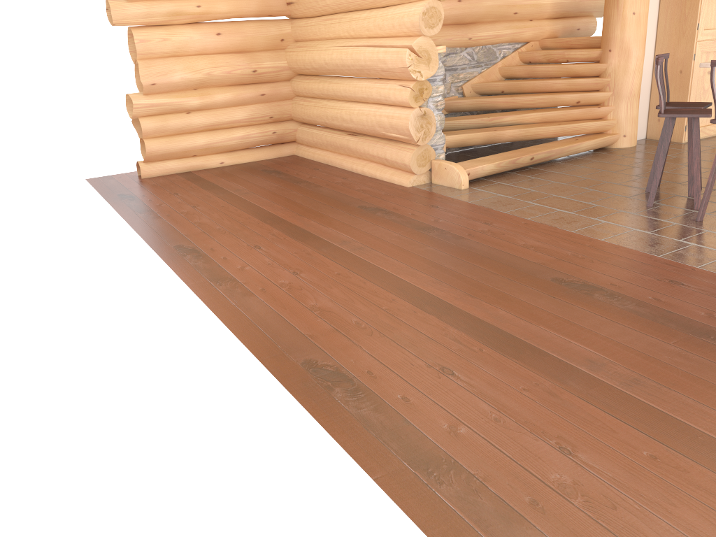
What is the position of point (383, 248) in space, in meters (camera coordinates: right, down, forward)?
(0.21, -0.17, 5.18)

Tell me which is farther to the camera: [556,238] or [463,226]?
[463,226]

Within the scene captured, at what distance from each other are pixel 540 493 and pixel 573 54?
765 centimetres

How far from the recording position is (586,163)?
7.76 metres

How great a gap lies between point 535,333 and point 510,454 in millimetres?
1152

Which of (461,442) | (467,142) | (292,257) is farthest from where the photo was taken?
(467,142)

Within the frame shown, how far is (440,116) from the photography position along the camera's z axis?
282 inches

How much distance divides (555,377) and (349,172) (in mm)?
5443

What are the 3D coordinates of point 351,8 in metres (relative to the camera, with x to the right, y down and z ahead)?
(-0.08, -3.22, 7.66)

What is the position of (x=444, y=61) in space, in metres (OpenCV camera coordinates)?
(1.18, -2.82, 8.46)

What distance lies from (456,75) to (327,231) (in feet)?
13.4

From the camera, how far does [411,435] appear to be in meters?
2.77

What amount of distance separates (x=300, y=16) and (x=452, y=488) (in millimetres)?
8026

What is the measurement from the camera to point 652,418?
2.77 meters

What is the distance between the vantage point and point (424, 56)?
6.72 metres

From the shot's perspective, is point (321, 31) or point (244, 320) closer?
point (244, 320)

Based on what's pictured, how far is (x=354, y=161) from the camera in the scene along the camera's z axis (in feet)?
26.7

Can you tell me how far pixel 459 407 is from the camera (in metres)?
2.94

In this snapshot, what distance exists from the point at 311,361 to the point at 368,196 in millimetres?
3708

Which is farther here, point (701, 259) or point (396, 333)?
point (701, 259)

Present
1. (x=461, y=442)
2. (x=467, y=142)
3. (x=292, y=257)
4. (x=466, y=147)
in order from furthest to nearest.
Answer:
(x=466, y=147)
(x=467, y=142)
(x=292, y=257)
(x=461, y=442)

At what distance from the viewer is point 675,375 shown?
3.09 m

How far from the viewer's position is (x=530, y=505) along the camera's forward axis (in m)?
2.32
